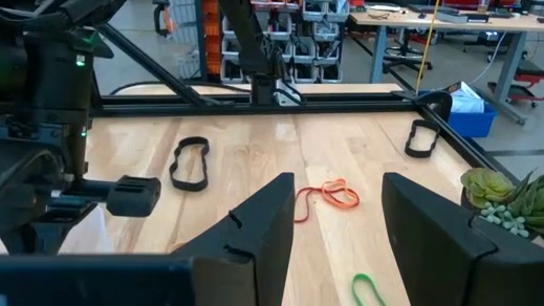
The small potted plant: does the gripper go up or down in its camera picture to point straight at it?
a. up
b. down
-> b.
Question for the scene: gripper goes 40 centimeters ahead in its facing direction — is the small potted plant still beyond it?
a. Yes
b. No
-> b.
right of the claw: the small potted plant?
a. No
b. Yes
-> b.
